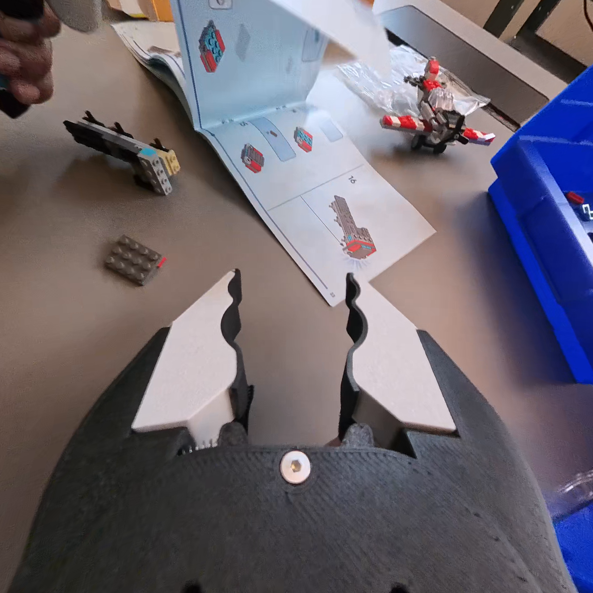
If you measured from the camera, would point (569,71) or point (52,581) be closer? Point (52,581), it seems.
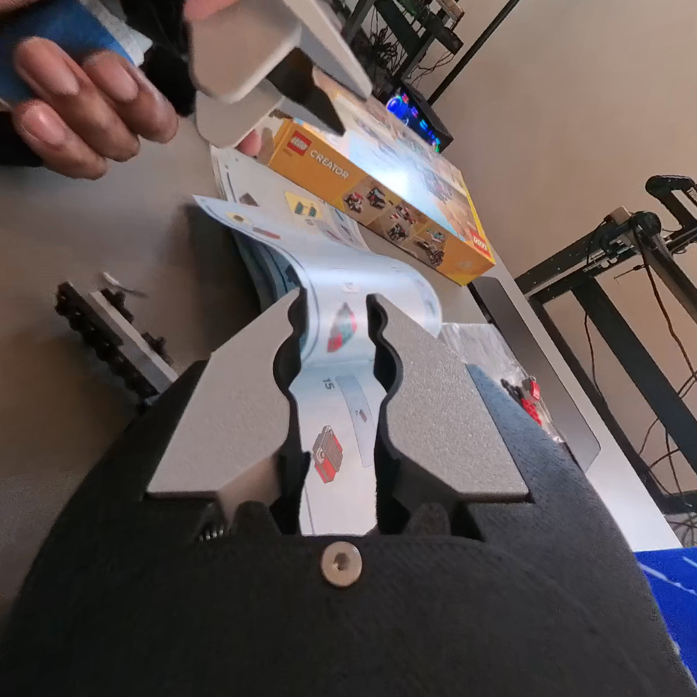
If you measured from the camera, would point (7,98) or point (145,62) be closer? Point (7,98), it seems.
